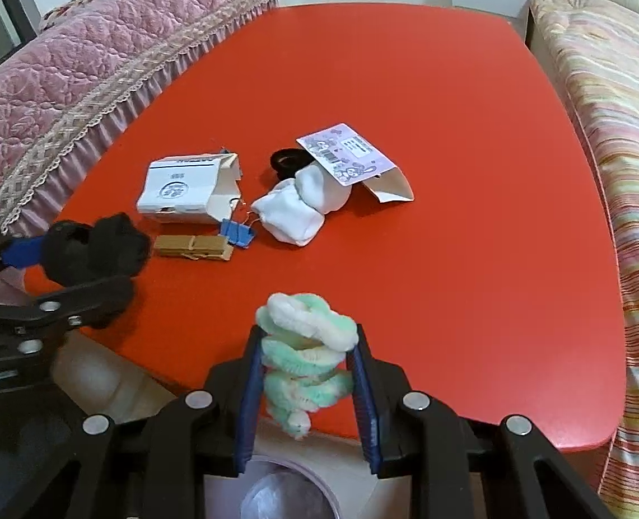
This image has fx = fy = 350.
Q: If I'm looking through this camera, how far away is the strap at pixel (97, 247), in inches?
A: 5.9
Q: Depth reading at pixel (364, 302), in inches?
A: 8.0
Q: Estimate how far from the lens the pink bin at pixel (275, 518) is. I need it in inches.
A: 18.4
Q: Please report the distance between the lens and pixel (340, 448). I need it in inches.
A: 21.9
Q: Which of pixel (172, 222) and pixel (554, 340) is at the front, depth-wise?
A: pixel (554, 340)
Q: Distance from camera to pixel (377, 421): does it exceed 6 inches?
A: no
